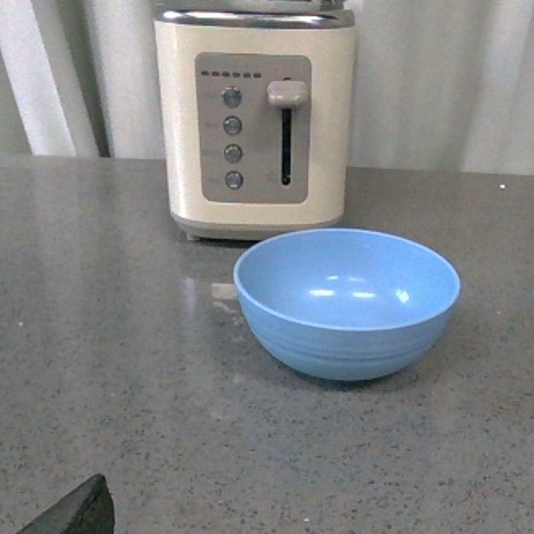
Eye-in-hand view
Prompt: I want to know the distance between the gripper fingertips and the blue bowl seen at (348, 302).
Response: My estimate: 34.9cm.

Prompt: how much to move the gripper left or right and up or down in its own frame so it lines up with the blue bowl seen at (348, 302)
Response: The gripper should go 1.4cm to the right and 11.7cm down.

